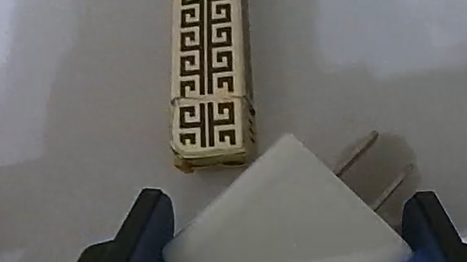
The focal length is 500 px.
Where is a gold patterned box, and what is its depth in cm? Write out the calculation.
Pixel: (213, 117)
Endpoints: (172, 40), (248, 36)
Apparent span = sqrt((248 - 172)^2 + (40 - 36)^2) = 76 px
Physical span ≈ 2.1 cm
Distance = focal length * physical span / apparent span = 500 * 2.1 / 76 = 13.8 cm
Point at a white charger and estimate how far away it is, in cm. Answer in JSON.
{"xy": [288, 251], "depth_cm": 10.0}
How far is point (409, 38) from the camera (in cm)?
14.5
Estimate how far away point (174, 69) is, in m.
0.133
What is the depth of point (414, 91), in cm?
13.9
